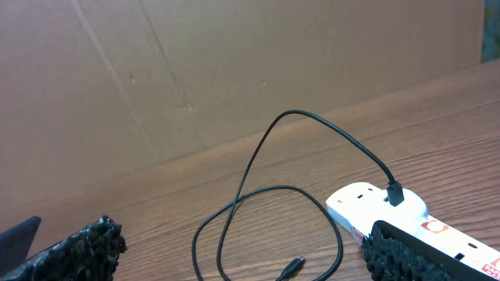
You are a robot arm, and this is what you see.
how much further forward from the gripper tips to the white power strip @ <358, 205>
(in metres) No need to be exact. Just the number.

0.16

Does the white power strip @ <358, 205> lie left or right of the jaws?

right

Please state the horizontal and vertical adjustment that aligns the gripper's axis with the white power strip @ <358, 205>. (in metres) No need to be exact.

0.13 right; 0.12 down

